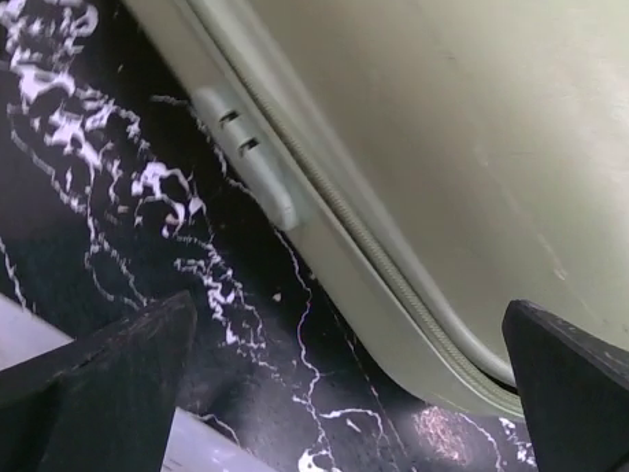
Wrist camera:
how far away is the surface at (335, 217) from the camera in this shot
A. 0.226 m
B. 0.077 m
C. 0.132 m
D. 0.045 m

A

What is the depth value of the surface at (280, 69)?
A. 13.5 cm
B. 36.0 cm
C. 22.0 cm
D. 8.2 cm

C

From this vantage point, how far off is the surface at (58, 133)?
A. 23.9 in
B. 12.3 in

B

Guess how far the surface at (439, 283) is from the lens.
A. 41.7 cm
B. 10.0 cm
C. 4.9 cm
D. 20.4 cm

D

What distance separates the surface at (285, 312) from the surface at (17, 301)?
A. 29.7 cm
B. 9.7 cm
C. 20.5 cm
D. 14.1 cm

D

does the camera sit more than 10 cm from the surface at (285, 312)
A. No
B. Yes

B

